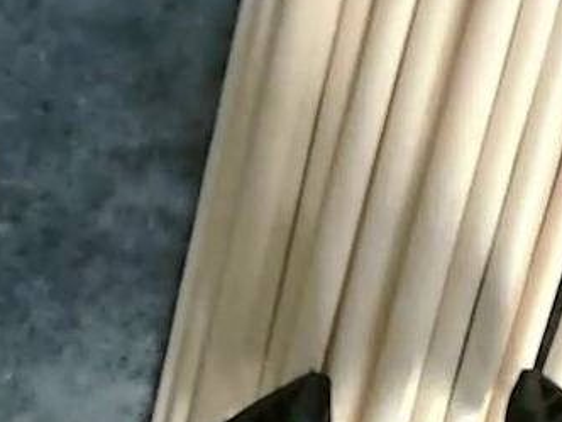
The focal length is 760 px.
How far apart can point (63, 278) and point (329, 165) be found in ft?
0.16

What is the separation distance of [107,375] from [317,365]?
1.41 inches

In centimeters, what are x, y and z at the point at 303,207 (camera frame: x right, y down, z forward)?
(0.4, -0.1, 12.9)

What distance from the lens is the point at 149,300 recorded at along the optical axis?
5.24 inches

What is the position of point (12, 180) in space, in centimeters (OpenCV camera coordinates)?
(-4.3, -0.5, 13.2)

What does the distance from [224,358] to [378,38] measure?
59mm

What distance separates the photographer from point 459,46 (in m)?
0.12

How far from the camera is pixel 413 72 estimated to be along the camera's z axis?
0.407 ft

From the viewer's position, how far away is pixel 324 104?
0.13 metres

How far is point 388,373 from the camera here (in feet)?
0.42

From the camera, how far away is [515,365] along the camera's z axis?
0.13 m

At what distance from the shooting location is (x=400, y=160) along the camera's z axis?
0.13 metres

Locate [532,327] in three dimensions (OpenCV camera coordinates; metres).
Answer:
(0.044, 0.020, 0.129)

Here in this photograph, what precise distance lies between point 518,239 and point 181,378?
6.2 cm

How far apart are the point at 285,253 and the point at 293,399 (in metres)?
0.03

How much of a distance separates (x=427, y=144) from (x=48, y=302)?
0.07 m

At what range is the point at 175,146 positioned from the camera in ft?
0.43

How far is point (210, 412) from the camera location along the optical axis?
5.21 inches
